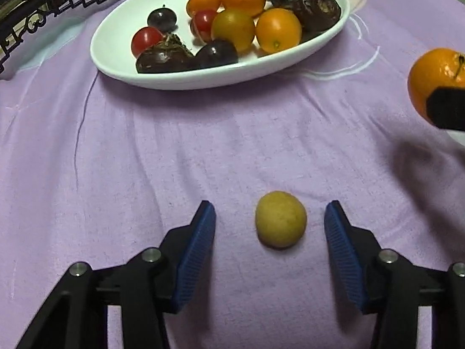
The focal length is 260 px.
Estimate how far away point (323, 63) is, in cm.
20.2
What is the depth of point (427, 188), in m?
0.131
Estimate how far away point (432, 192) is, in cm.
13.0
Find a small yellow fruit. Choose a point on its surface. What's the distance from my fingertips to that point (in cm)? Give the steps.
Where the fingertips would meet: pixel (268, 206), depth ≈ 13.1 cm
Small yellow fruit: pixel (279, 215), depth ≈ 11.0 cm
Forward = object depth − fingertip depth = 11.0 − 13.1 = -2.1 cm
Right of the fingertips ≈ 0.5 cm
Down from the fingertips ≈ -0.2 cm
Distance = √(forward² + right² + down²) = √((-2.1)² + 0.5² + (-0.2)²) = 2.2 cm
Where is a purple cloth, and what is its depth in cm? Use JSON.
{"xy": [82, 165], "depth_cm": 14.6}
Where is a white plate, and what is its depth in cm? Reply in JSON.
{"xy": [112, 56], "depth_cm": 19.5}
